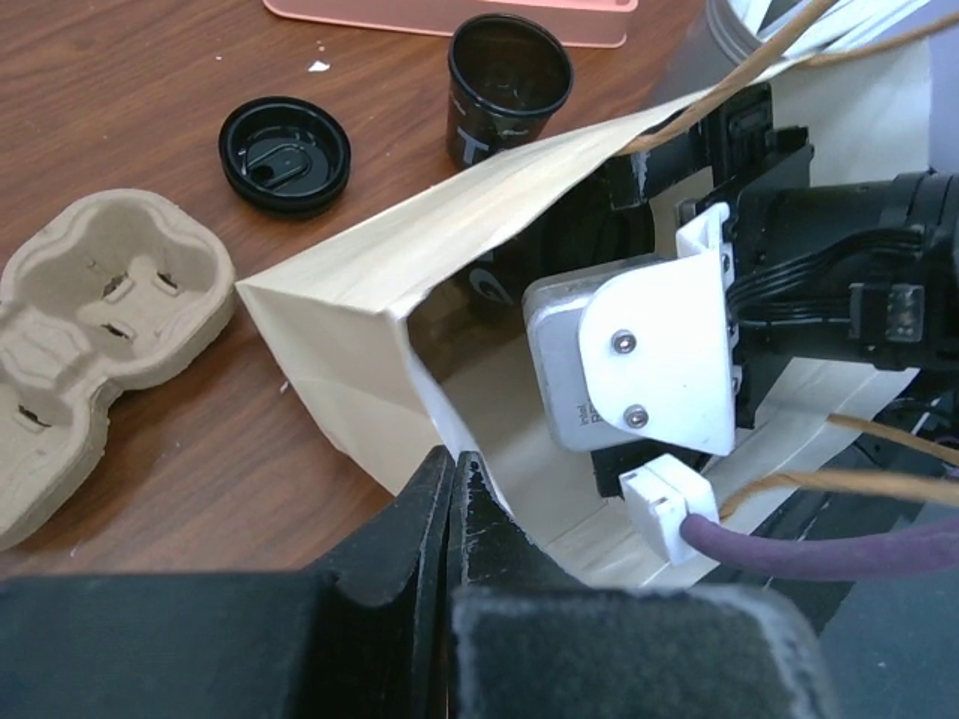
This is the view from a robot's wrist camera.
<question>If a card slides sideways across the lens and the black coffee cup seen at (511,71) is still visible after the black lid seen at (285,150) is hidden, which side did the card come from, left or right? Format: JSON</question>
<answer>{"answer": "left"}</answer>
<question>If this photo were flipped top-to-bottom, would the black coffee cup seen at (511,71) be to the left or right of the black lid seen at (285,150)? Format: JSON</question>
<answer>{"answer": "right"}</answer>
